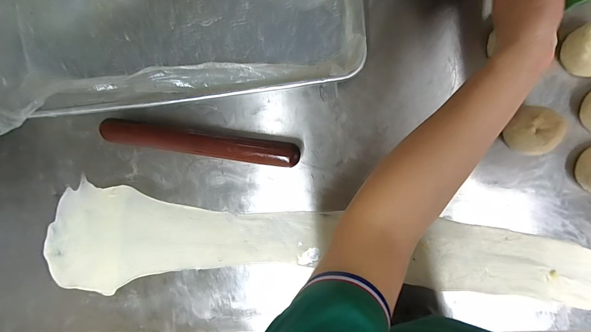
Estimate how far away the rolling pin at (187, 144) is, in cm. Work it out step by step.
Opposite edges: (98, 127), (300, 157)
Real span: about 32.6 cm
Span in the image = sqrt((300 - 98)^2 + (157 - 127)^2) = 204 px
Focal length: about 290 px
Distance = focal length * real span / span in the image = 290 * 32.6 / 204 = 46.3 cm
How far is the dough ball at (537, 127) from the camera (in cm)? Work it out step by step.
Opposite edges: (502, 130), (566, 130)
Real span: about 8.9 cm
Span in the image = 566 - 502 = 64 px
Distance = focal length * real span / span in the image = 290 * 8.9 / 64 = 40.3 cm
